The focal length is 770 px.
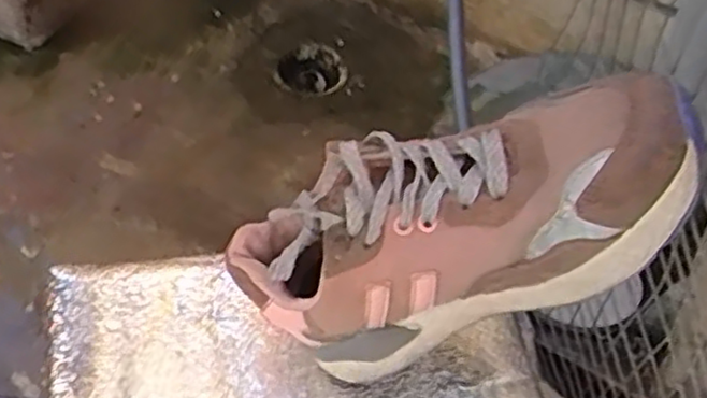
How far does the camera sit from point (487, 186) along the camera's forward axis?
0.331 metres

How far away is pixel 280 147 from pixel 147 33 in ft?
1.032

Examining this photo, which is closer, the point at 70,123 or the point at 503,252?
the point at 503,252

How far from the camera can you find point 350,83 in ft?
3.779

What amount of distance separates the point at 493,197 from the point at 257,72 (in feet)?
2.832

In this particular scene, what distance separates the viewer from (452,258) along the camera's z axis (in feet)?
1.107

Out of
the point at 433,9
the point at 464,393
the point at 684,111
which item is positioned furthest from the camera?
the point at 433,9

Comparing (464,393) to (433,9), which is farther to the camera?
(433,9)

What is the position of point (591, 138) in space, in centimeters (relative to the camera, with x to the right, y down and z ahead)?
(9.7, -2.5, 31.7)

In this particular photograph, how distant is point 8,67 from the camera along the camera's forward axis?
3.681 feet

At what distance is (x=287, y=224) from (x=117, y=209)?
0.642 meters

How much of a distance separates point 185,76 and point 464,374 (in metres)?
0.798

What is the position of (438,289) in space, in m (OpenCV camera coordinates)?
(0.039, 0.042, 0.354)

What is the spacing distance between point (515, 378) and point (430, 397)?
0.052 metres

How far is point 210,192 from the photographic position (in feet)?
3.321

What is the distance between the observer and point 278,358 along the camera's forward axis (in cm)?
45.7

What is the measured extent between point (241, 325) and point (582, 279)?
0.220 meters

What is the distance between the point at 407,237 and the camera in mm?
341

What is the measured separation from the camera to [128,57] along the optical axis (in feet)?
3.724

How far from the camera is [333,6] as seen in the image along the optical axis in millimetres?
1196

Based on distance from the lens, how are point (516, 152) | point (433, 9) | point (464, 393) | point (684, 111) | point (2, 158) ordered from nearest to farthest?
point (684, 111) → point (516, 152) → point (464, 393) → point (2, 158) → point (433, 9)

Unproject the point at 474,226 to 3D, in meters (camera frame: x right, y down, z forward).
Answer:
(0.052, 0.012, 0.332)

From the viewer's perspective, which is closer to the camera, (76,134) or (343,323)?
(343,323)
